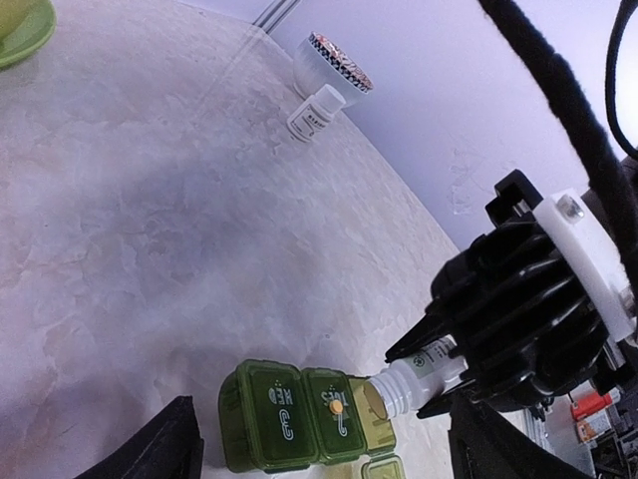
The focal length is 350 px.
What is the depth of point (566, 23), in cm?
44.9
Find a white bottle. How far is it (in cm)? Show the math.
Position in the image: (315, 114)
Endpoints: (303, 102), (327, 125)
Size in pixels = √((327 - 303)² + (125 - 102)²) = 33 px
Physical size ≈ 3.4 cm
Depth = focal length × physical size / size in pixels = 350 × 3.4 / 33 = 36.1 cm
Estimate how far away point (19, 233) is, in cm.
10.0
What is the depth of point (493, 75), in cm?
54.0
